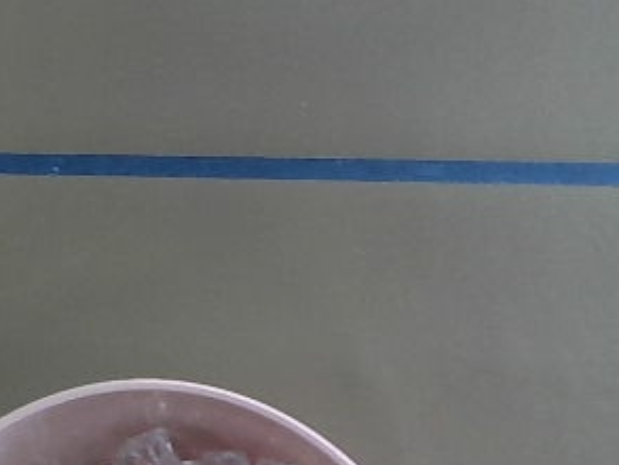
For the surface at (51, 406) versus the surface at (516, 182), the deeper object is the surface at (516, 182).
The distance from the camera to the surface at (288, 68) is 448 millimeters.
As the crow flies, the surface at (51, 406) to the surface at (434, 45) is 236 millimeters.
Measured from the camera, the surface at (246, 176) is 440 millimeters away.
